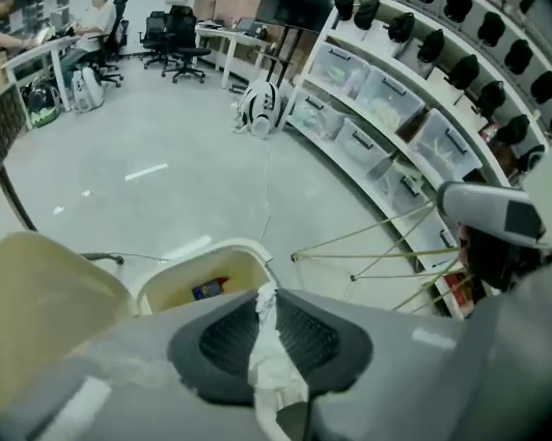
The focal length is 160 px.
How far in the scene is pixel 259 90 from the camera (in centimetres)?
100.5

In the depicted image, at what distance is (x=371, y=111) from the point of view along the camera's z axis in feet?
2.902

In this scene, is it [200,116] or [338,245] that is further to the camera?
[200,116]

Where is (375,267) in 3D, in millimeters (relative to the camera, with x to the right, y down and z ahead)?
(670, 318, 966)

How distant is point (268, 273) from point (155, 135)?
47.70 inches

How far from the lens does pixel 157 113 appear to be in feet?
3.131

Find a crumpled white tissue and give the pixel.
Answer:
[263, 356]

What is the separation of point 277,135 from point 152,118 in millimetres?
1121

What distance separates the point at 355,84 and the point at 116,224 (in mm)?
1663

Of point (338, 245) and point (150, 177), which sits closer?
point (150, 177)

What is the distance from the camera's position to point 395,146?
40.23 inches

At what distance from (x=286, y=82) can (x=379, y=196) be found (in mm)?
1820

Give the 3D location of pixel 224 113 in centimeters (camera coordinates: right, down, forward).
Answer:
(-48.3, -103.4, 127.6)

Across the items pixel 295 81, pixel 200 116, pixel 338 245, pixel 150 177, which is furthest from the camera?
pixel 295 81

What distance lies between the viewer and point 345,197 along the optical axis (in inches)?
48.61

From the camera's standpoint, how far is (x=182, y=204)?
688mm

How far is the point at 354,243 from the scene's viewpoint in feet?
3.288

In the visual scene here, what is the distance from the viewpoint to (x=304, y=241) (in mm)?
858
